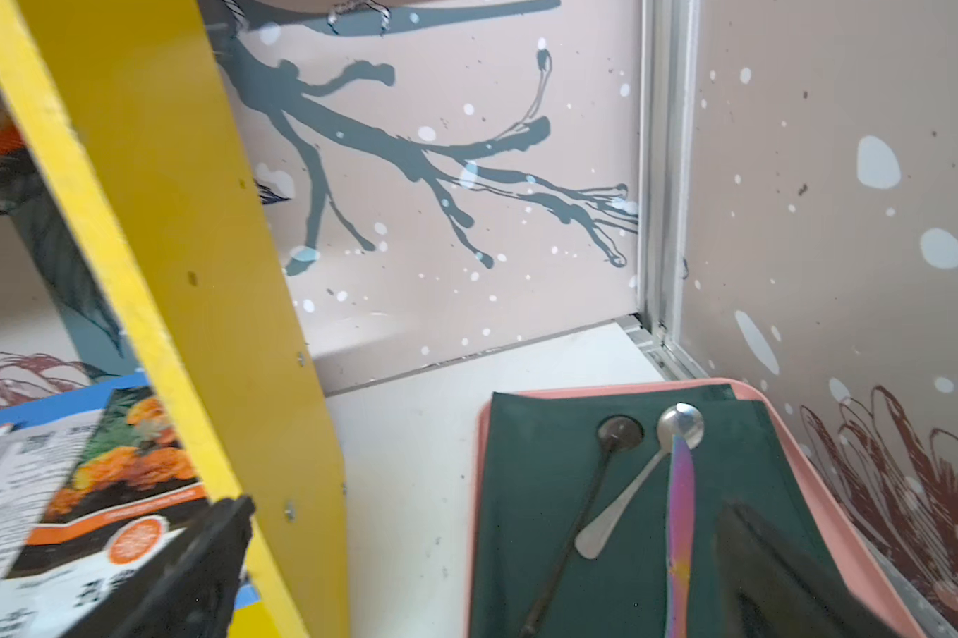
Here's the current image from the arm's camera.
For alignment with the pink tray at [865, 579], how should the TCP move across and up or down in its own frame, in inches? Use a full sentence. It's 9.9 in right and 9.0 in down in the gripper's frame.
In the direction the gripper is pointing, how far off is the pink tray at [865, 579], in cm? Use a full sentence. To be level with the pink tray at [865, 579], the gripper must still advance 12.5 cm.
